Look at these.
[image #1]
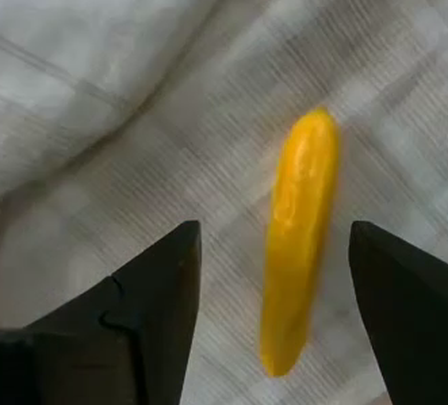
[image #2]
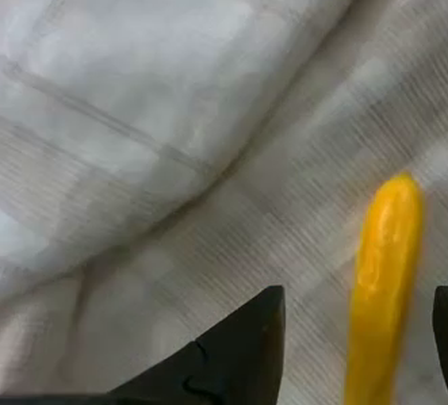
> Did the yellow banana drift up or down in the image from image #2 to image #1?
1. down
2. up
2.
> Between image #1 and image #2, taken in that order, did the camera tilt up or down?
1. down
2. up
2.
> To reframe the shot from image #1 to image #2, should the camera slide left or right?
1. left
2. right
1.
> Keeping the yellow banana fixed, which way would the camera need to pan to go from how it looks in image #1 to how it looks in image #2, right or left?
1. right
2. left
2.
